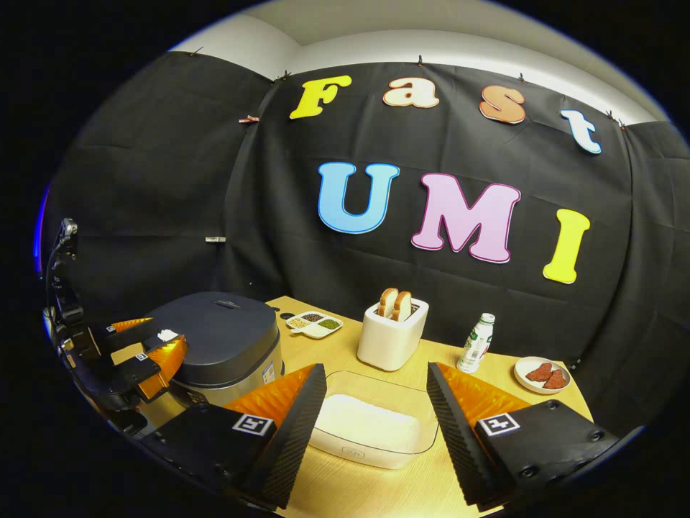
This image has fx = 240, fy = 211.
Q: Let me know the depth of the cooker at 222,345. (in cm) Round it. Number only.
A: 25
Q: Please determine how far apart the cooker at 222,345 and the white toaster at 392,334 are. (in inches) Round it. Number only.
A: 15
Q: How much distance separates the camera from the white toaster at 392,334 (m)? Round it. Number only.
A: 0.51
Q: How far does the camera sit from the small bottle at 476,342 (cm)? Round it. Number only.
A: 50
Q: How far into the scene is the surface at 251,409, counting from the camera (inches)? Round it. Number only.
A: 3
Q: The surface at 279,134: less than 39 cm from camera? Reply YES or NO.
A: NO
